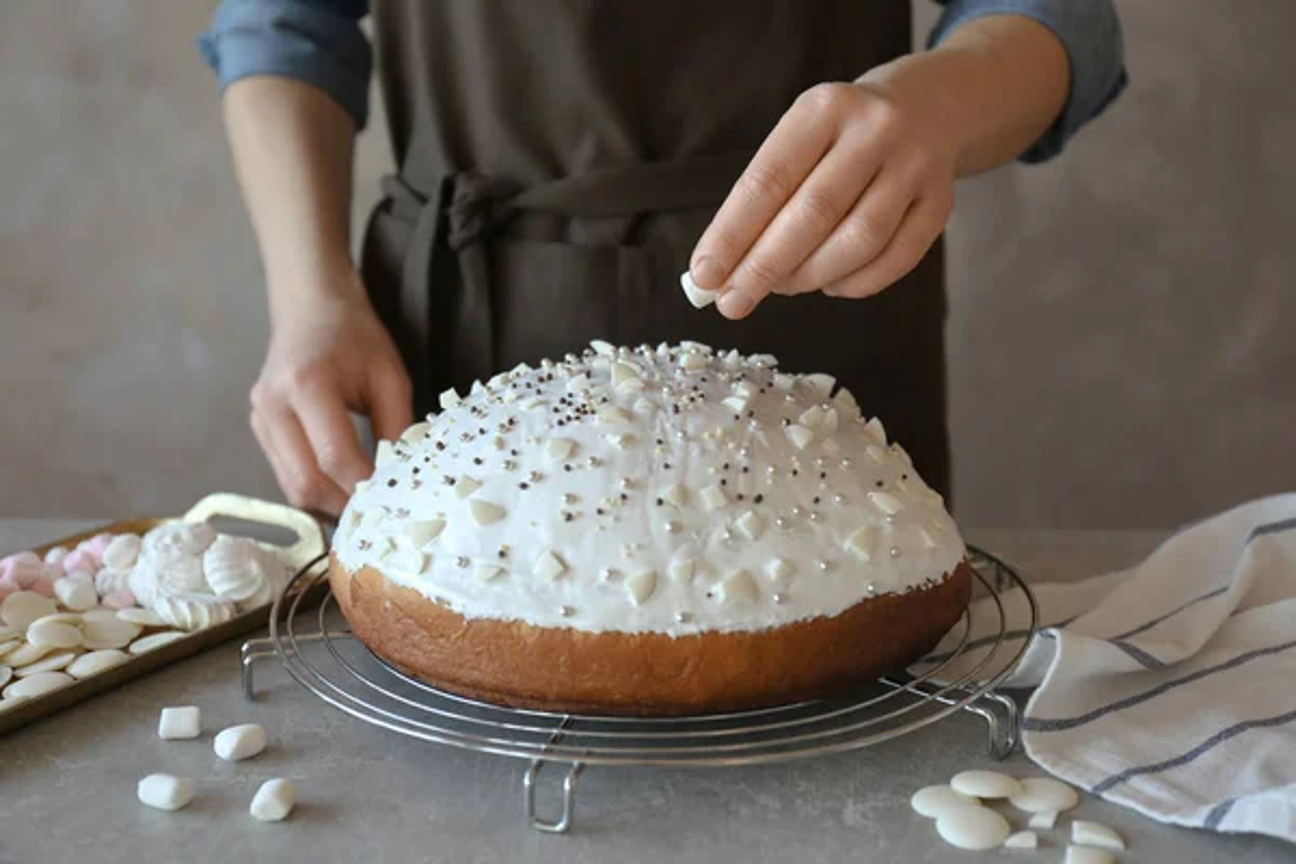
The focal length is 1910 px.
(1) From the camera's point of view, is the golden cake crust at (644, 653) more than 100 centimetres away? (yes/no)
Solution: No
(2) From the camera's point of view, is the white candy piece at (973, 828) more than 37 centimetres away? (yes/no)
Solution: Yes
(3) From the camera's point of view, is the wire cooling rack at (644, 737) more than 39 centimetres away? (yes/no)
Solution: Yes
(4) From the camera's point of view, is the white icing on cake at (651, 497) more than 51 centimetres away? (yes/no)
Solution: Yes
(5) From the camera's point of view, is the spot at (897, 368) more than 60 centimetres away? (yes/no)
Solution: Yes
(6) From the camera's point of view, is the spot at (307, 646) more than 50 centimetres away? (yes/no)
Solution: Yes
